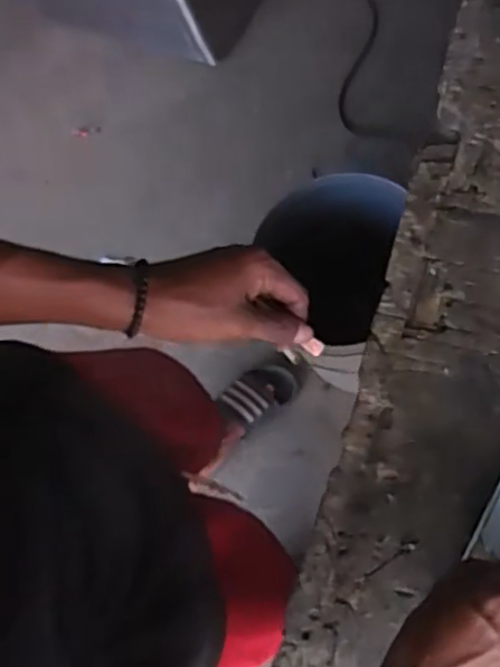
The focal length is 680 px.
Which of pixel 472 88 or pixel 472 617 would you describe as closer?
pixel 472 617

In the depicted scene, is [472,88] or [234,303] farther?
[472,88]

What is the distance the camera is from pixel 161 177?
1710 mm

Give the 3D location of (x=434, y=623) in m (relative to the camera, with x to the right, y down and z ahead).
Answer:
(0.116, 0.181, 0.416)

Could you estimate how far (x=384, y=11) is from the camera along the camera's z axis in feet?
5.930

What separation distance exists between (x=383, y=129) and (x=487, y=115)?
93.1cm

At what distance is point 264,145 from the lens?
63.53 inches

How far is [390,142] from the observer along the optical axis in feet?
4.930

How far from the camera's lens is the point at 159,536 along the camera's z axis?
1.627ft

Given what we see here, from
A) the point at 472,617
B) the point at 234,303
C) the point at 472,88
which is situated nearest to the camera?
the point at 472,617

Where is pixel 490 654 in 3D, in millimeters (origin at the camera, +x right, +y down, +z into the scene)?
(146, 194, 398)

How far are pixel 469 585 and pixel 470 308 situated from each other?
234 millimetres

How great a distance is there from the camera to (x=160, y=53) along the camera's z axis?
1.761 m

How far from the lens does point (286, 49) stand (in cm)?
159.7

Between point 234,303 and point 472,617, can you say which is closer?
point 472,617

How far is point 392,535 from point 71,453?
24.3cm

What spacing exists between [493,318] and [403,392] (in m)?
0.102

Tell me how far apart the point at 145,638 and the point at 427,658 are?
177mm

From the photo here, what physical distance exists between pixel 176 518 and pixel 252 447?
0.884 meters

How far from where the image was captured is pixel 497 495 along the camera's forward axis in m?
0.506

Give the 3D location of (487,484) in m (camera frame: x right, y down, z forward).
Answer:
(0.187, 0.118, 0.510)

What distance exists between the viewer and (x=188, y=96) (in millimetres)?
1684

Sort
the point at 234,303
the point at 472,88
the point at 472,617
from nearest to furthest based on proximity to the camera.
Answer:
1. the point at 472,617
2. the point at 234,303
3. the point at 472,88
